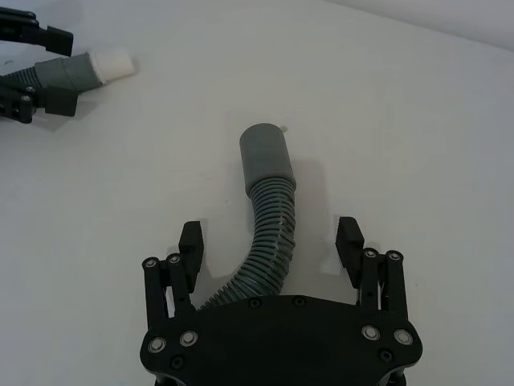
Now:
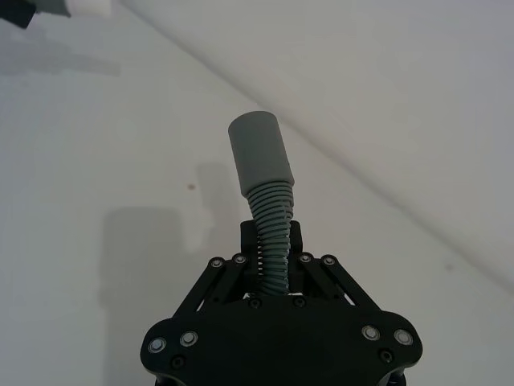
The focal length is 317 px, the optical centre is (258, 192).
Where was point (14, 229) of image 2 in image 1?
[97, 222]
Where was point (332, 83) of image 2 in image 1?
out of view
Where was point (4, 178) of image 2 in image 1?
[79, 174]
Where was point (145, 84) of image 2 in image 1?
[189, 39]
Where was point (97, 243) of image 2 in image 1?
[174, 221]
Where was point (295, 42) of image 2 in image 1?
out of view
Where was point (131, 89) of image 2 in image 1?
[175, 49]
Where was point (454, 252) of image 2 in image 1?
out of view
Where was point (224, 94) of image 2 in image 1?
[277, 21]
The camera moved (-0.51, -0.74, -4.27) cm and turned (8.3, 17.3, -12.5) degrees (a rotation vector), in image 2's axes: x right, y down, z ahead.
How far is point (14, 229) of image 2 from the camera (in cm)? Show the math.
Match in image 1: (97, 222)
Lens distortion: small
With the camera's turn undone = (97, 222) rotated by (-8.3, -17.3, 12.5) degrees = (-65, 225)
Disparity in x = -65 - 14 = -79 px
Pixels from centre = -65 - 258 = -323 px
Depth = (focal length * move right - pixels from centre * move ahead) / disparity = (317 * (-0.51) - (-323) * (-4.27)) / (-79) = (-161.67 - 1379.21) / (-79) = -1540.88 / (-79) = 19.5 cm
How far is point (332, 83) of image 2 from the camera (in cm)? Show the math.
Match in image 1: out of view, so can't triangulate
Depth by eye ~ 39.1 cm
